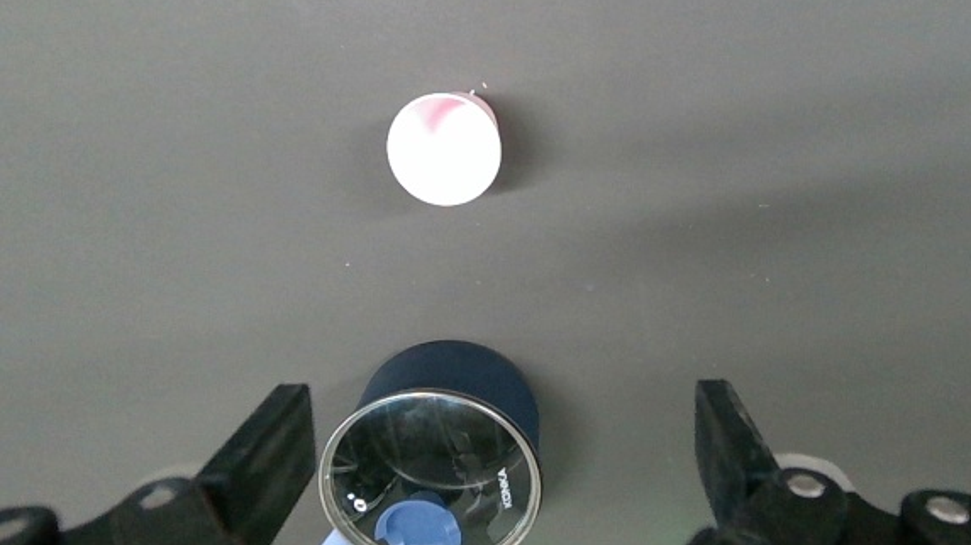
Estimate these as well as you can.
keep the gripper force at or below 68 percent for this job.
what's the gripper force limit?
the gripper force limit is 68 percent.
In this camera frame, is the cup at (444, 149) above or below where the gripper is pointing, i.e. should it move up or down?
up
The cup at (444, 149) on the left side of the tool? (Y/N)
Y
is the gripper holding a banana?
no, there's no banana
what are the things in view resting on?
a grey surface
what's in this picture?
a gripper's two black fingers are over a plain grey surface with a dark blue cup with a clear lid and a round white and pink object on it.
